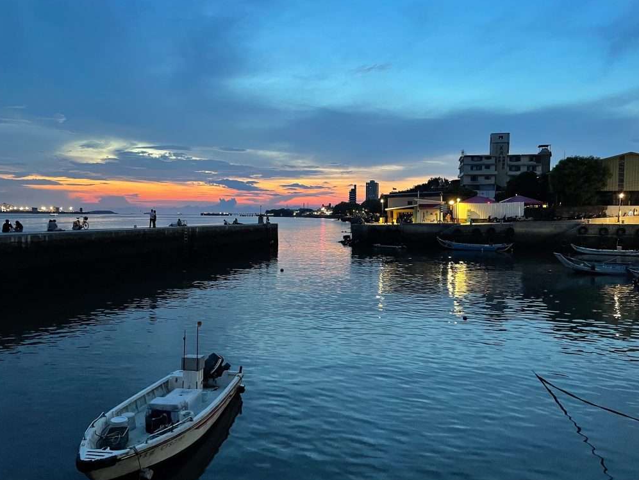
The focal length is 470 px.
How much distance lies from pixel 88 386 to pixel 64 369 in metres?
2.51

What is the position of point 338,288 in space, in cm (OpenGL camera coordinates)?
(161, -422, -4047)

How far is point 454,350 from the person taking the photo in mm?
21457

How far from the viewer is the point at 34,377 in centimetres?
1724

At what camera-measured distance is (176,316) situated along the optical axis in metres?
28.4

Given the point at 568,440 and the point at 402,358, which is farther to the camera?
the point at 402,358

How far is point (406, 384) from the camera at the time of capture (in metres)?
17.0

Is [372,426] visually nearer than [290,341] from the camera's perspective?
Yes

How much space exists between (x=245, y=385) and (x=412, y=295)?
2260 centimetres

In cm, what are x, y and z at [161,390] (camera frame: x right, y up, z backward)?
(-476, -452, -1400)

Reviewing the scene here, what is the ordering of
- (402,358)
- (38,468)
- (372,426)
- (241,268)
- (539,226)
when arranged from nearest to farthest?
1. (38,468)
2. (372,426)
3. (402,358)
4. (241,268)
5. (539,226)

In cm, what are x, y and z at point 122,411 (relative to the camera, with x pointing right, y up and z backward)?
(-515, -449, -1218)

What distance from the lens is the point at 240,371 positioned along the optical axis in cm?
1632

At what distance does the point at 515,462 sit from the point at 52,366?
1703 cm

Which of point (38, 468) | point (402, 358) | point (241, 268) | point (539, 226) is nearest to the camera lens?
point (38, 468)

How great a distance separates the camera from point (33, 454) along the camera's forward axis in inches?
467

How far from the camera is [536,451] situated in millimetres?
12385

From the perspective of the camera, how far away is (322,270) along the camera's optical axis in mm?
53917

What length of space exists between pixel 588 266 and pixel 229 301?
128 feet

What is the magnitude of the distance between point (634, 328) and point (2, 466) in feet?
97.6

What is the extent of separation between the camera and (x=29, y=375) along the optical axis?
1743 centimetres

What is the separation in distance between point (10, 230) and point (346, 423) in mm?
37492
